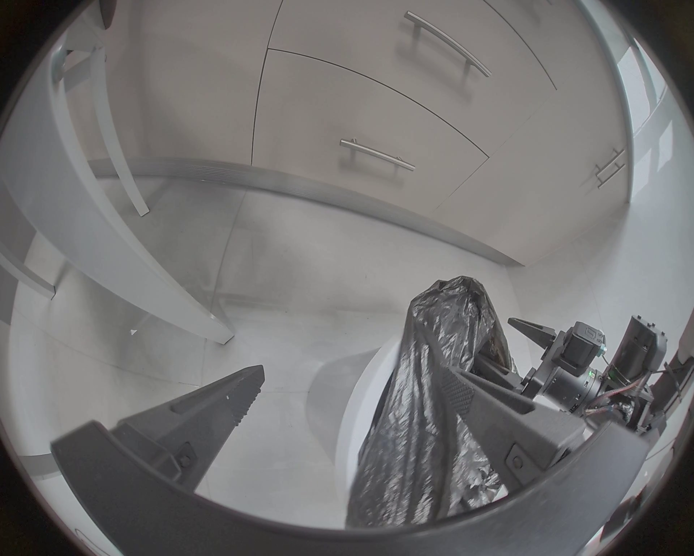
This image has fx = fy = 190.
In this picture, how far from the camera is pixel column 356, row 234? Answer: 20.2in
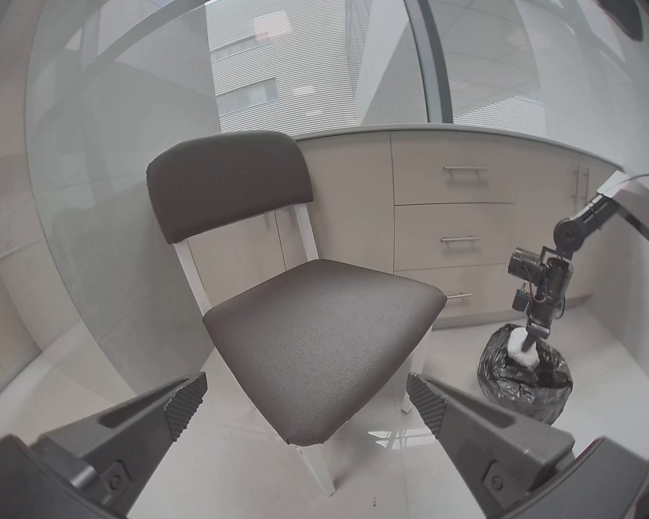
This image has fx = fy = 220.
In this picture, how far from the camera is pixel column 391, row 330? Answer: 11.9in
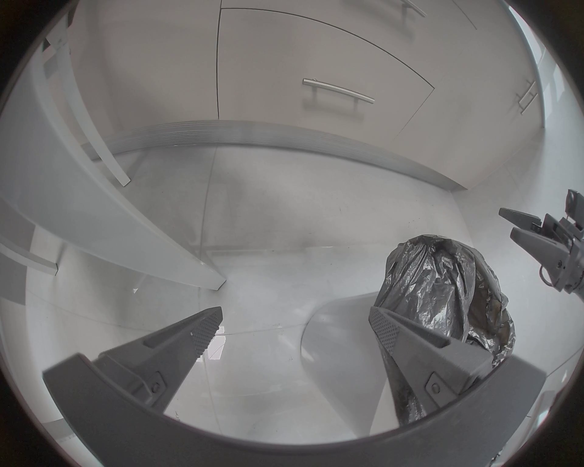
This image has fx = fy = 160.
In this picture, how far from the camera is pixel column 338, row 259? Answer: 13.5in
